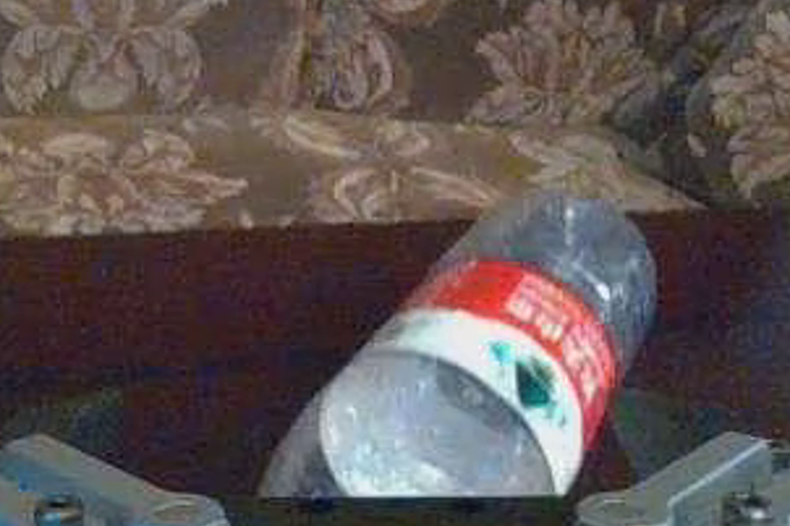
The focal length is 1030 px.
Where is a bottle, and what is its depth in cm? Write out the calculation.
Position in the image: (477, 399)
Endpoints: (398, 313), (574, 473)
Apparent size = √((574 − 398)² + (473 − 313)²) = 238 px
Real size ≈ 5.7 cm
Depth = focal length × real size / apparent size = 1030 × 5.7 / 238 = 24.7 cm
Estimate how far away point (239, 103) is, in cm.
134.9
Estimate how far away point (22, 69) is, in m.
1.21
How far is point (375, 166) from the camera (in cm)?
126.6
